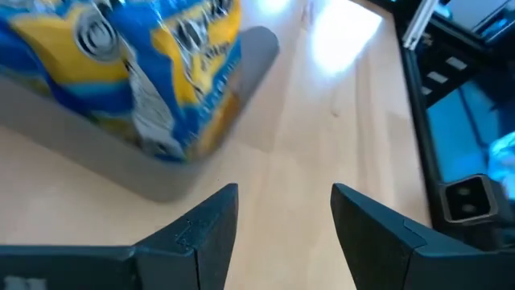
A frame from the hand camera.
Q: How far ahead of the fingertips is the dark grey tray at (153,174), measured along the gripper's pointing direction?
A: roughly 7.9 cm
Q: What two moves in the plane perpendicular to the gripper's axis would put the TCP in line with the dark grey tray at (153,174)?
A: left by 9.0 cm and down by 3.0 cm
